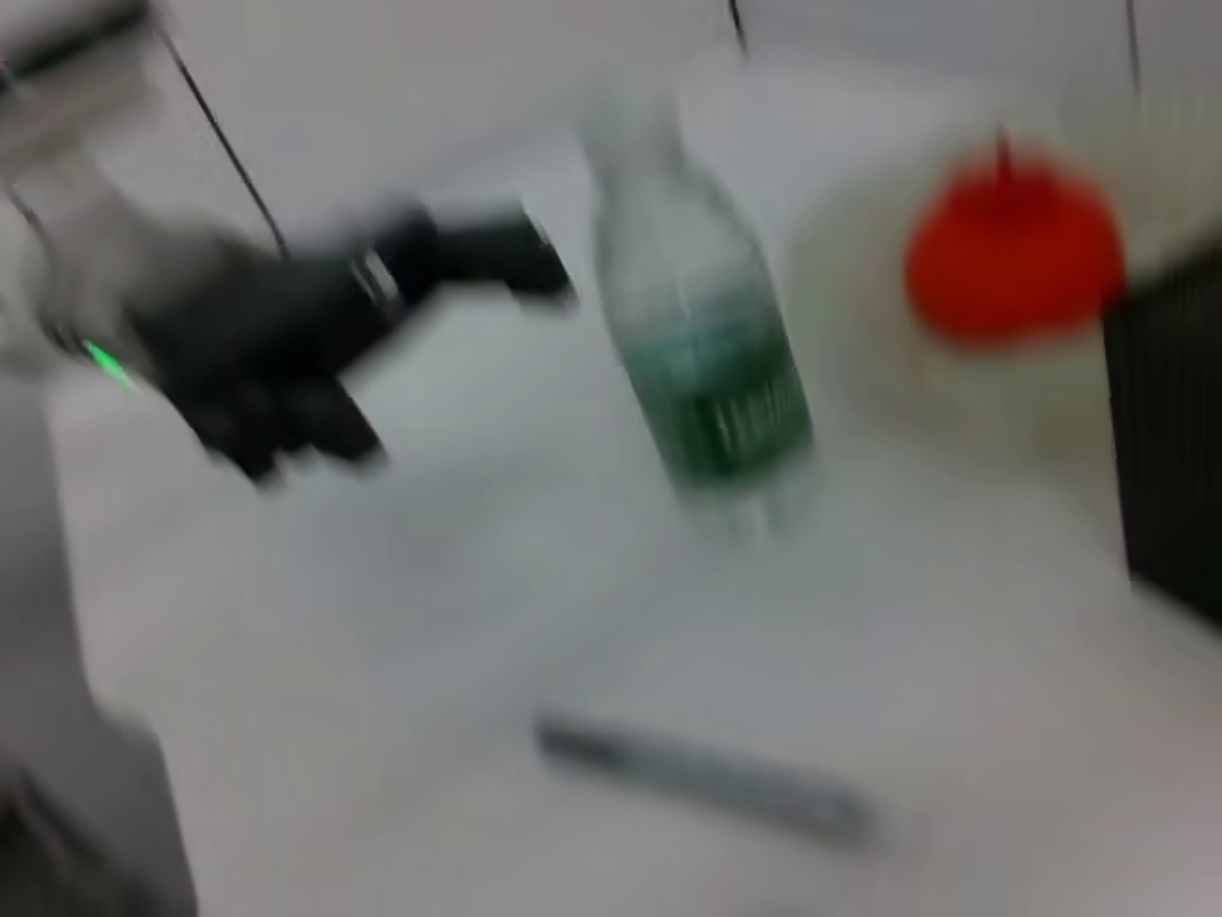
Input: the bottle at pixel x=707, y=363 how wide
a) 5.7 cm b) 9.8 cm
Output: a
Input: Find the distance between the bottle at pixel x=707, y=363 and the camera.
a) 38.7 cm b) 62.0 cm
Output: a
